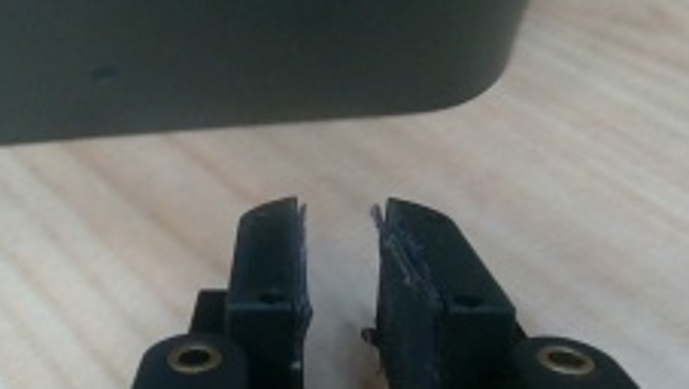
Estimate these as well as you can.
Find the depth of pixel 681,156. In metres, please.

The camera is 0.142 meters from pixel 681,156.

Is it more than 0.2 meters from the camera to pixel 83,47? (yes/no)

no

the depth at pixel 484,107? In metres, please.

Somewhere near 0.145 meters.

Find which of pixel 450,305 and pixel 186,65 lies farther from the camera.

That would be pixel 186,65.

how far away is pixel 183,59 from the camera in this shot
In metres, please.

Roughly 0.118 meters from the viewpoint.

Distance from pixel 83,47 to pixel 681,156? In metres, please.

I'd say 0.119 meters.

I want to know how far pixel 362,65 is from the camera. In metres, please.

Pixel 362,65 sits about 0.127 meters away.

